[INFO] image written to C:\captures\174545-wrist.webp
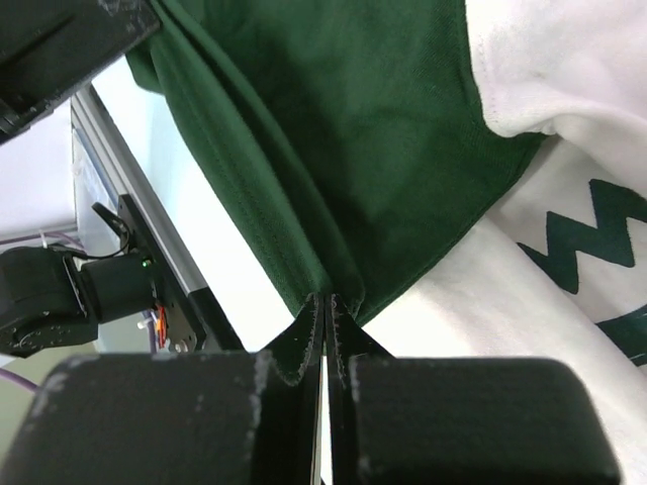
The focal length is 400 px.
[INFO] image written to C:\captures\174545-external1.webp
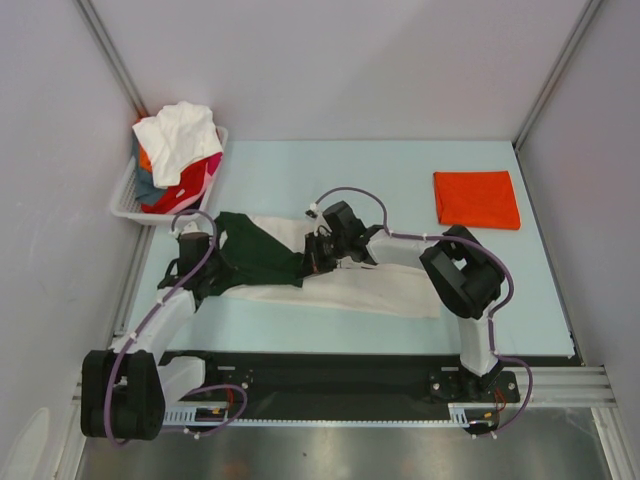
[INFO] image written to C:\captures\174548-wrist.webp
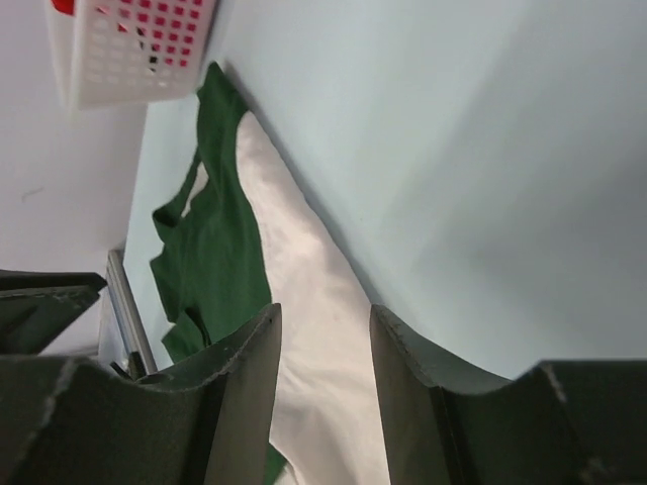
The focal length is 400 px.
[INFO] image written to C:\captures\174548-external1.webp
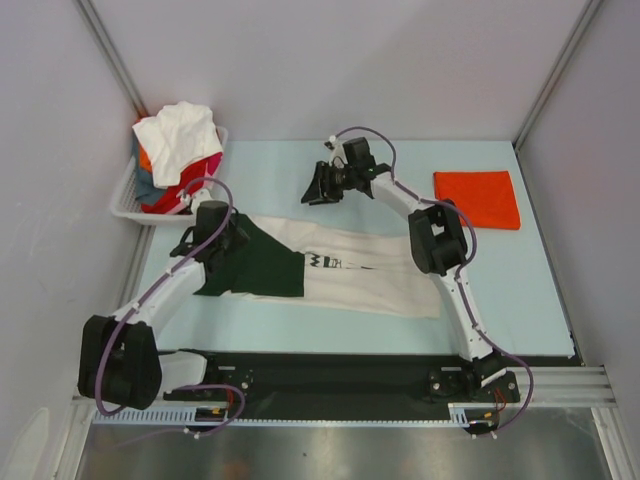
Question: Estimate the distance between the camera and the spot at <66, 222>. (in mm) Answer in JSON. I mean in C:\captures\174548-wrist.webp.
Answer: {"value_mm": 627}

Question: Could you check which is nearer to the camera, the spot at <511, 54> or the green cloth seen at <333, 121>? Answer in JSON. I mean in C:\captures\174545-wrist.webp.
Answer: {"value": "spot at <511, 54>"}

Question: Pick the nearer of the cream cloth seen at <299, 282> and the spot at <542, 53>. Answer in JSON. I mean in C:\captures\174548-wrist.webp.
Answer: {"value": "spot at <542, 53>"}

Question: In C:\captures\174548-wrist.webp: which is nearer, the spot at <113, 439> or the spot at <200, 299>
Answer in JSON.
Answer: {"value": "spot at <113, 439>"}

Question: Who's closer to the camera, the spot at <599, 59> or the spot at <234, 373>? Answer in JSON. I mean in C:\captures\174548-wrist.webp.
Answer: {"value": "spot at <234, 373>"}

